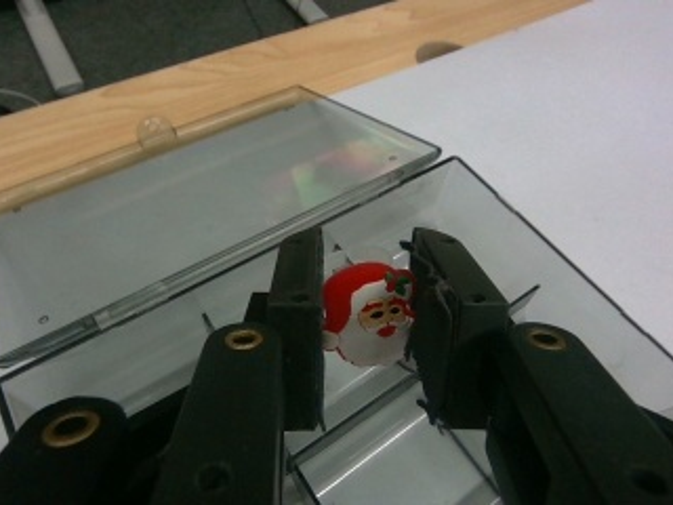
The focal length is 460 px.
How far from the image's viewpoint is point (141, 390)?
16.7 cm

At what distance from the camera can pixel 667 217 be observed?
0.821ft

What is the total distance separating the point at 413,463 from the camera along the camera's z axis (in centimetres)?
16.5

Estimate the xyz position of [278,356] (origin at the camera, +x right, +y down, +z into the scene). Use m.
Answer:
(-0.009, 0.015, 0.067)

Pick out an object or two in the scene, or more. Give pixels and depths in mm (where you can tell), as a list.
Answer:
- hinged lid [184,224]: 213 mm
- clear compartment box [602,348]
- wooden strip [91,116]: 274 mm

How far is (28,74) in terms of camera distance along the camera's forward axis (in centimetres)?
119.0

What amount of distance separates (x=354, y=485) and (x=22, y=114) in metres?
0.277

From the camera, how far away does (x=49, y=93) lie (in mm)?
1163

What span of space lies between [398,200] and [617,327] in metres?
0.094

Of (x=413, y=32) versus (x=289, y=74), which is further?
(x=413, y=32)

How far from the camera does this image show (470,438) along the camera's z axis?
17.3 centimetres

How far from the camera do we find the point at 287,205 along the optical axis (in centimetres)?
22.2

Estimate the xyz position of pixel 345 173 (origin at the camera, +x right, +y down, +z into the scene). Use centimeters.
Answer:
(0.5, -4.1, 23.6)

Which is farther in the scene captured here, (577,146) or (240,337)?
(577,146)

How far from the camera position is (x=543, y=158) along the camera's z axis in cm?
26.5

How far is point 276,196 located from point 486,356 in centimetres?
16.6

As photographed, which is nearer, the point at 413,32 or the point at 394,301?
the point at 394,301

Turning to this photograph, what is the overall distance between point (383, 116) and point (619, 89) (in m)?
0.171
